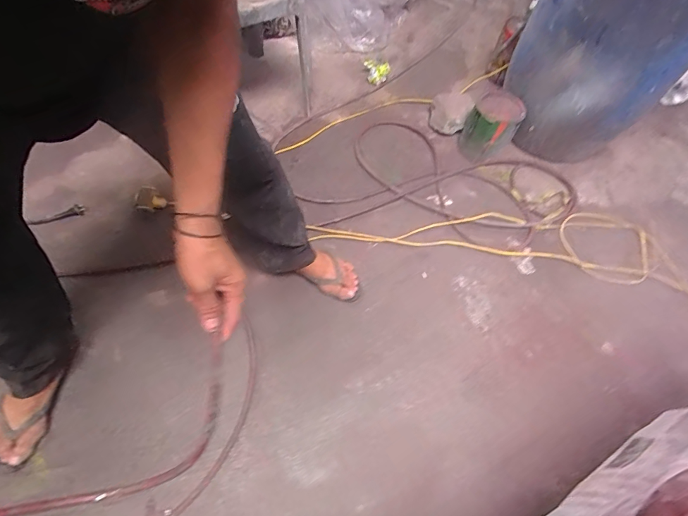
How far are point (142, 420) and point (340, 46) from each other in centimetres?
144.5

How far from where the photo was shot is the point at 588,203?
1.360 m

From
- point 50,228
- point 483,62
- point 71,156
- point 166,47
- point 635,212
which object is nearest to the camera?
point 166,47

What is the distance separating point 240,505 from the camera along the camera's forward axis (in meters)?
0.837

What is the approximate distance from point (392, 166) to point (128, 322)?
0.927 m

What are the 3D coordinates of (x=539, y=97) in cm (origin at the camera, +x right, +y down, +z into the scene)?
(60.0, -49.2, 122.9)

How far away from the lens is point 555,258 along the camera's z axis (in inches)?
48.21

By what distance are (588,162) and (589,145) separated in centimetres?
24.4

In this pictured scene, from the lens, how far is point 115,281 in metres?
1.060

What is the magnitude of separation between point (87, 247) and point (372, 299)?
2.583ft

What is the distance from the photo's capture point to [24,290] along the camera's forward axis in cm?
65.9

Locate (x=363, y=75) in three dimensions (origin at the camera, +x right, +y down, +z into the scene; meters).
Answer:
(0.074, -0.700, 1.533)

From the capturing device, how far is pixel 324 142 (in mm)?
1406

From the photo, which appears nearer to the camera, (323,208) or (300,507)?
(300,507)

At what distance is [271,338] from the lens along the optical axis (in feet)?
3.391

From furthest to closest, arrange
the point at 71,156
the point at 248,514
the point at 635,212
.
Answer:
the point at 635,212
the point at 71,156
the point at 248,514

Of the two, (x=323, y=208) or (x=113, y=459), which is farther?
(x=323, y=208)

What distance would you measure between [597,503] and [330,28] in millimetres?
1632

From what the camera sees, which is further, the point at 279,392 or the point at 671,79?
the point at 671,79

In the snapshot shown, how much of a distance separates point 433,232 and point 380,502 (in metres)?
0.751

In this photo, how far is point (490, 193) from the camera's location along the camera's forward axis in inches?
53.22

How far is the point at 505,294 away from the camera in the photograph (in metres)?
1.158

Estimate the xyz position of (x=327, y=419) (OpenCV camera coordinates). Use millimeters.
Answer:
(-39, 381, 949)
